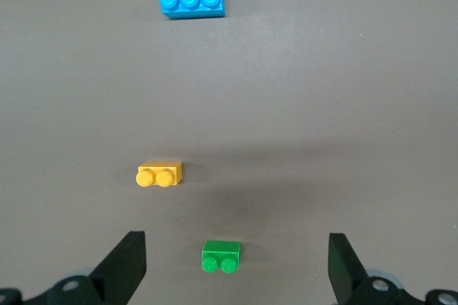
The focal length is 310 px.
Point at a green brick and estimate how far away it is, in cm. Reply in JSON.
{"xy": [220, 256], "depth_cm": 51.6}
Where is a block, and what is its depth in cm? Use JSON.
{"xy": [159, 175], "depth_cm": 48.1}
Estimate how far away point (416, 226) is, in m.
0.56
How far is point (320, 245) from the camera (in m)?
0.56
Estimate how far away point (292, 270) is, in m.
0.56
